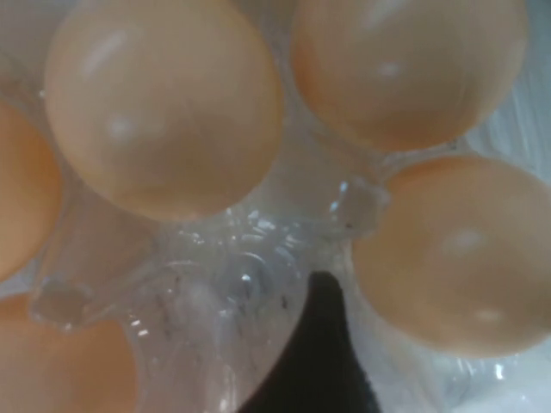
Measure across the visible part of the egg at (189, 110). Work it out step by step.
Physical size: about 4.3 cm
Edge pixels: (46, 110), (282, 110)
Apparent size = 282 - 46 = 236 px
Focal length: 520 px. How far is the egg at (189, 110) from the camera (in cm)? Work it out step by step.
Distance = focal length * physical size / apparent size = 520 * 4.3 / 236 = 9.5 cm
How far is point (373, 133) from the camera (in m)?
0.10
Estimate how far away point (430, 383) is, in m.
0.15
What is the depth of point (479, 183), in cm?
10.3
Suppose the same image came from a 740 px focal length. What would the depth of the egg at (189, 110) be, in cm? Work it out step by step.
Distance = focal length * physical size / apparent size = 740 * 4.3 / 236 = 13.5 cm
